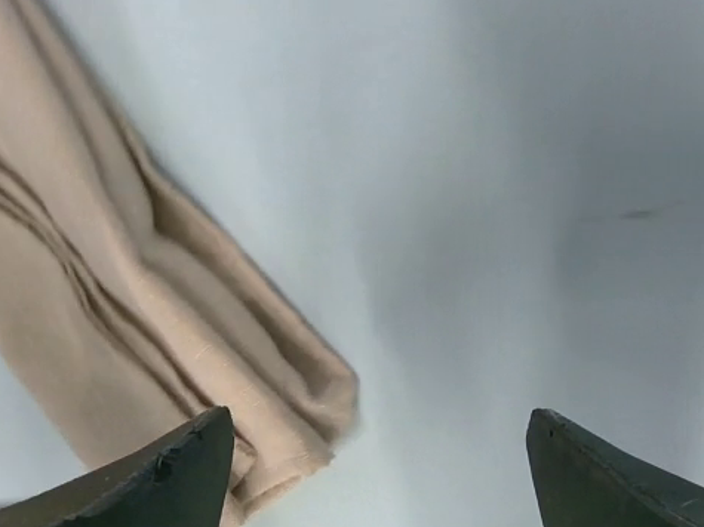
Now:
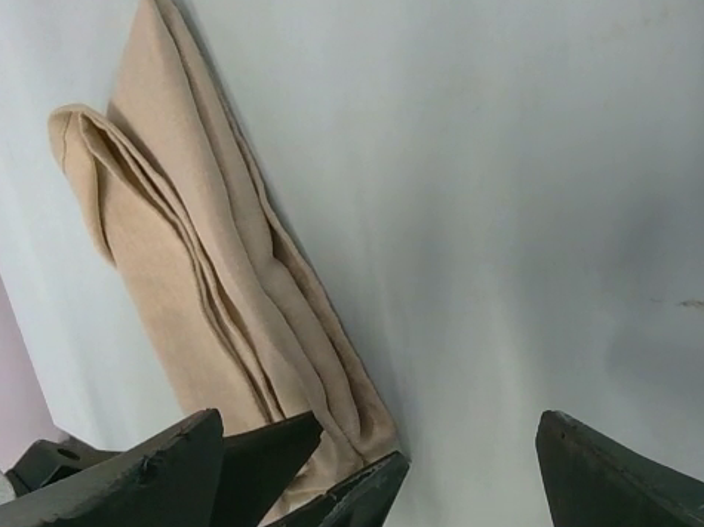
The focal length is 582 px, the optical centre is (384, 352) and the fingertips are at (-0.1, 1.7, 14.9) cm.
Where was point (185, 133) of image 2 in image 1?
[35, 109]
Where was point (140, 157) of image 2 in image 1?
out of view
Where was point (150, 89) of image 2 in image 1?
out of view
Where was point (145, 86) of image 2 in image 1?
out of view
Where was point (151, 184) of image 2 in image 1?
out of view
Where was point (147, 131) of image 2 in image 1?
out of view
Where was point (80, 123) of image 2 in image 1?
out of view
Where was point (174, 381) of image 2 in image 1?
[57, 415]
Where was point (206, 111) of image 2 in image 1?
[61, 77]
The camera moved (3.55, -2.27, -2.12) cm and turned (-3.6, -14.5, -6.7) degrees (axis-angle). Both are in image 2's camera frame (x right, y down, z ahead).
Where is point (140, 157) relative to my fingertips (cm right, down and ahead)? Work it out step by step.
In image 1: out of view, so can't triangulate
Depth by eye ≈ 30.2 cm
Right of the camera ≈ -12.8 cm
Down from the camera ≈ -10.2 cm
Offset = (right, down, depth) − fingertips = (-12.8, -10.2, 30.2) − (-0.1, 1.7, 14.9) = (-12.7, -11.9, 15.3) cm
Would closing now pinch that exact spot? no
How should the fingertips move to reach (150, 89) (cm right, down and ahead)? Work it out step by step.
In image 1: out of view, so can't triangulate
Depth by eye ≈ 26.9 cm
Right of the camera ≈ -11.0 cm
Down from the camera ≈ -12.3 cm
Offset = (right, down, depth) − fingertips = (-11.0, -12.3, 26.9) − (-0.1, 1.7, 14.9) = (-10.9, -14.0, 12.0) cm
Would closing now pinch that exact spot? no
